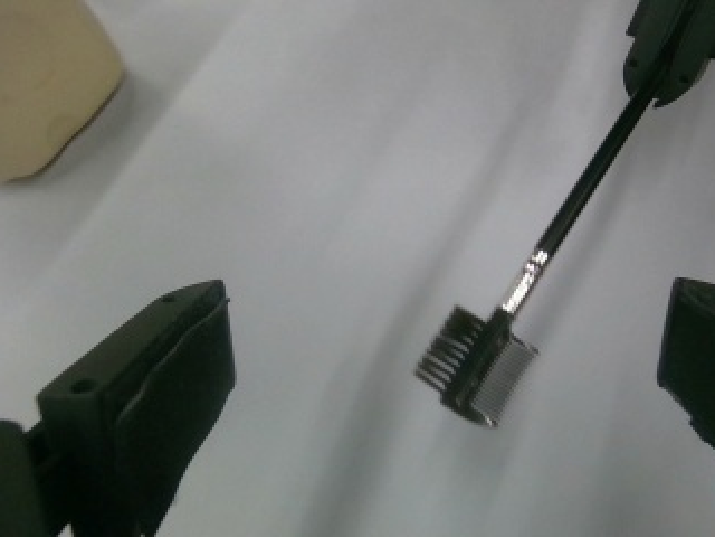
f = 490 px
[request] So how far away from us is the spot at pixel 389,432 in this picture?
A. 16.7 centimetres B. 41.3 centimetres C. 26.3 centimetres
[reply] A.
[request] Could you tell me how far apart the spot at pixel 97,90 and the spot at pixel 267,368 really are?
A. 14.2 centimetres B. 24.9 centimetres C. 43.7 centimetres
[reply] A.
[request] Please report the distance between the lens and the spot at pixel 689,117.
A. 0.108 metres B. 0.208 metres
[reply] B.
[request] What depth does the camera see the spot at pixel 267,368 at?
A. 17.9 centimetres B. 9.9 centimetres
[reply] A.
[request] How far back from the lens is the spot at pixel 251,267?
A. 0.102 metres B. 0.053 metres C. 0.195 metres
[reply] C.
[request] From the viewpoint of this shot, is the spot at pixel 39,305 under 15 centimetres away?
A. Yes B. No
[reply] B.
